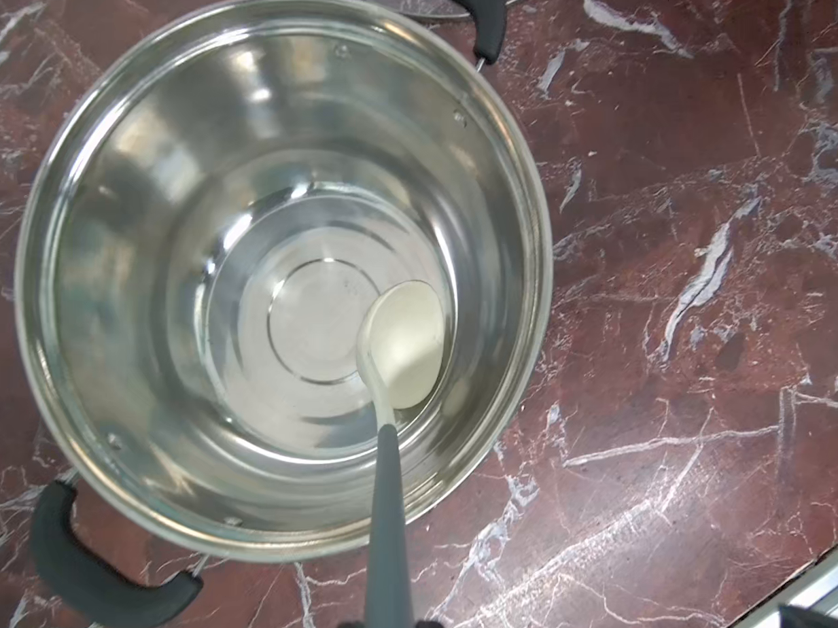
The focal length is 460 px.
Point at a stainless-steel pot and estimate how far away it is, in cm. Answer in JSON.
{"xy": [290, 160], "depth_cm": 30.1}
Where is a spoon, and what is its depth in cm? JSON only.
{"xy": [399, 341], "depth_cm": 29.4}
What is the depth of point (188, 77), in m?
0.25
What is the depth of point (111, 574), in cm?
20.7
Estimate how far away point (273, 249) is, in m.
0.34
